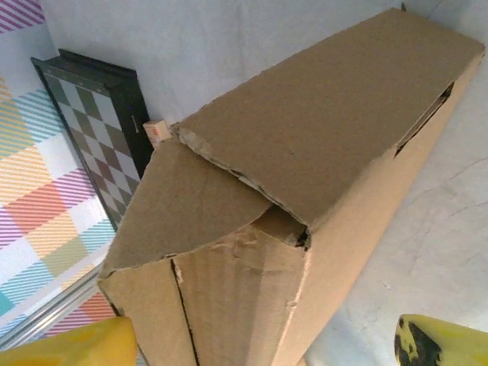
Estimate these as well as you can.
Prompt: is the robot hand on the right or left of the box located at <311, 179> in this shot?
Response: left

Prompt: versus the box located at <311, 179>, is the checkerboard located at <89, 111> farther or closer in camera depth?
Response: farther

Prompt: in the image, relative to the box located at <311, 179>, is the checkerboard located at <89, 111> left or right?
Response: left

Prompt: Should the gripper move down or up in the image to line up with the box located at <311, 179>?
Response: up

